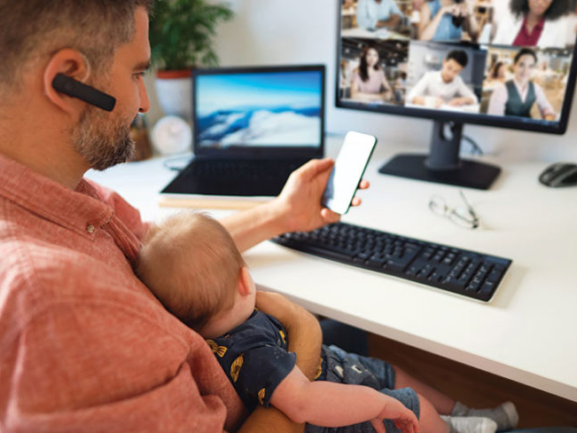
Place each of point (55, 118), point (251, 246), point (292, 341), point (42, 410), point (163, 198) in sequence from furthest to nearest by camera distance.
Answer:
1. point (163, 198)
2. point (251, 246)
3. point (292, 341)
4. point (55, 118)
5. point (42, 410)

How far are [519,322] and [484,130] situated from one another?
86cm

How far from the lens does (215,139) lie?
1.55 meters

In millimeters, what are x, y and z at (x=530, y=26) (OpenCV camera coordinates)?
(549, -432, 1179)

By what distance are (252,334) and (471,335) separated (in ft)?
1.18

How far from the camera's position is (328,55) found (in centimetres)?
172

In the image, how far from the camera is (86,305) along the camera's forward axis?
51cm

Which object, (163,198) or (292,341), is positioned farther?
(163,198)

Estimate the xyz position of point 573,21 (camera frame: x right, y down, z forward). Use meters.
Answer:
(0.62, -0.42, 1.14)

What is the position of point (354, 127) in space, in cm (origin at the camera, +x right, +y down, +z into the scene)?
(23, -31, 178)

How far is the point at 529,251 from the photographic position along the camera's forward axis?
1071mm

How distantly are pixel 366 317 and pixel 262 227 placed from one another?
326mm

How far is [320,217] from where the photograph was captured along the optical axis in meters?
1.13

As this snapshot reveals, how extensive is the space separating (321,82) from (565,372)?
3.27ft

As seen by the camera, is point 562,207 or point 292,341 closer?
point 292,341

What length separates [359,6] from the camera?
4.43 feet

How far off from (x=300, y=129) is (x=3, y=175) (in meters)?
1.02

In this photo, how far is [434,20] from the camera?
1.27 m

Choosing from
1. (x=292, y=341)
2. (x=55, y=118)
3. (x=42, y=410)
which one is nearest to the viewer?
(x=42, y=410)

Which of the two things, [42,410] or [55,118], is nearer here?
[42,410]

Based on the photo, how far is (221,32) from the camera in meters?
1.89

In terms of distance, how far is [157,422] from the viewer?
0.53m

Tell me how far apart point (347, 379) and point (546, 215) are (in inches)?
25.5
